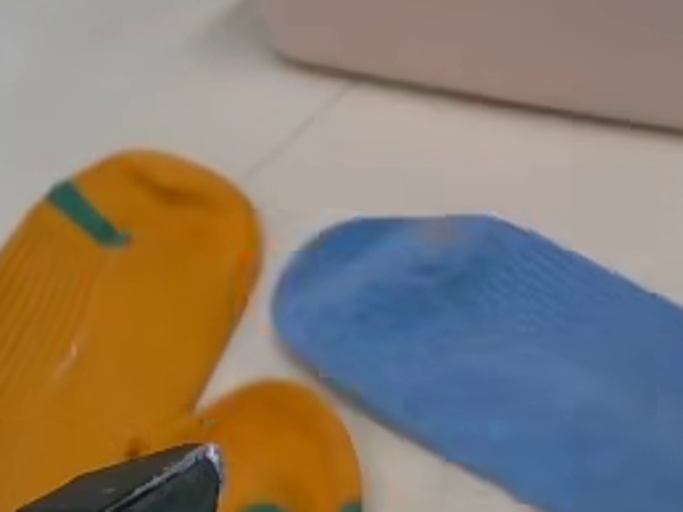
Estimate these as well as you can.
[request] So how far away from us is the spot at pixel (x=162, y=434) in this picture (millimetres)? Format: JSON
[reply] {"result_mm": 263}
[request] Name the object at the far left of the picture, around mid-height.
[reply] An orange sock with a green mark
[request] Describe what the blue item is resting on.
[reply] The blue sock is resting on a pale, whitish surface.
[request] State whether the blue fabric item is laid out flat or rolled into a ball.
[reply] Laid out flat
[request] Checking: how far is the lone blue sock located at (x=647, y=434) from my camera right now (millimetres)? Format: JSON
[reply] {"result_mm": 239}
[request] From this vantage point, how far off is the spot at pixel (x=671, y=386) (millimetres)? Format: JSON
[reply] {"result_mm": 250}
